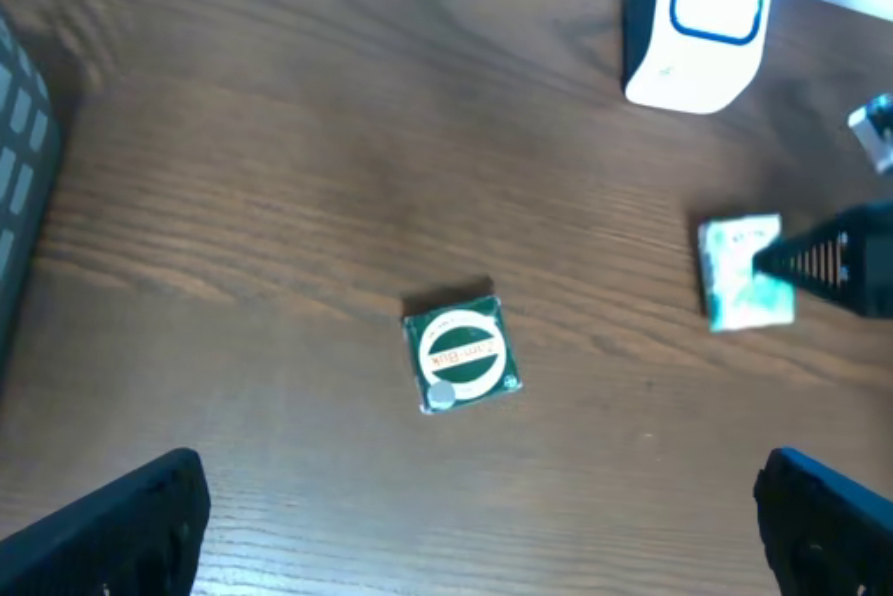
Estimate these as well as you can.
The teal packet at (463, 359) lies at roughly 36.2 centimeters from the camera.
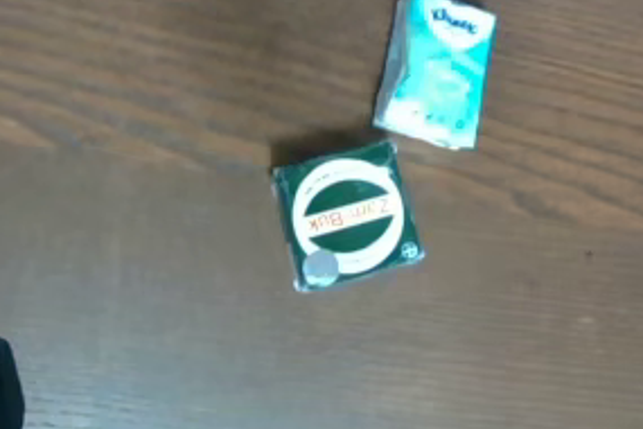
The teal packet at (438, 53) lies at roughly 38.1 centimeters from the camera.
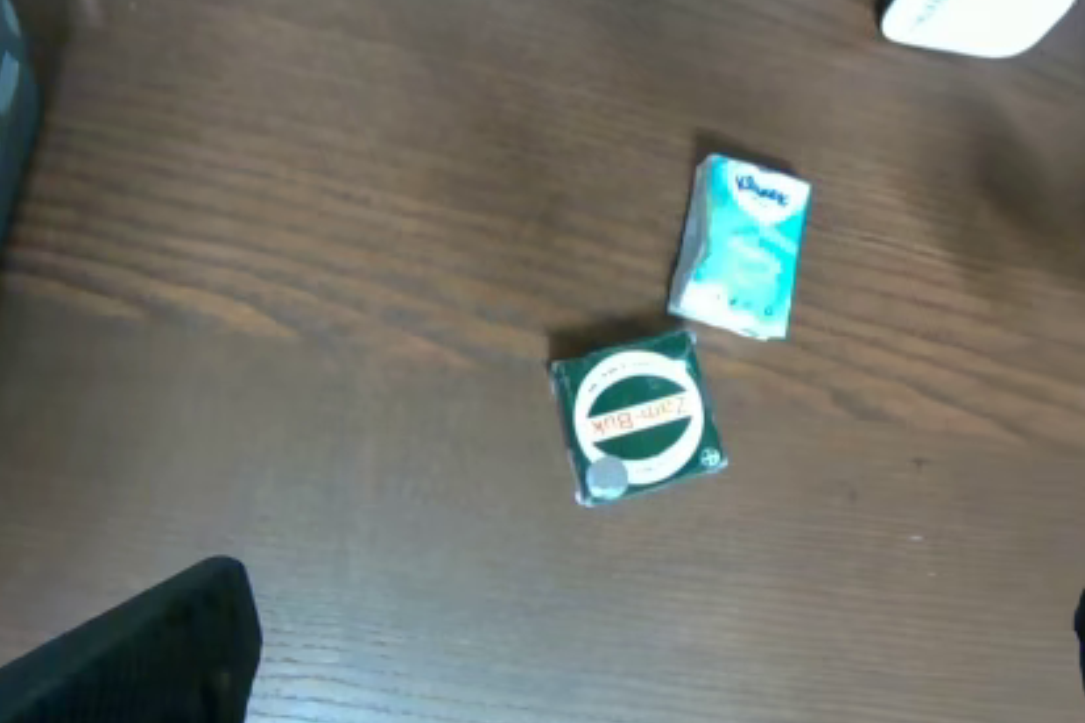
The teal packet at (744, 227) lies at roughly 38.1 centimeters from the camera.
